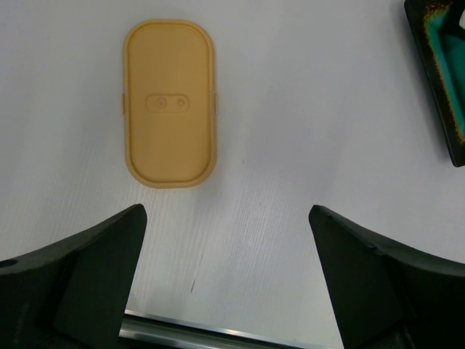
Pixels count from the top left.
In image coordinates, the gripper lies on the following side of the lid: right.
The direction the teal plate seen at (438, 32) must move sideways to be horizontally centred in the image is left.
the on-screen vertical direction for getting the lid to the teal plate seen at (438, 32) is up
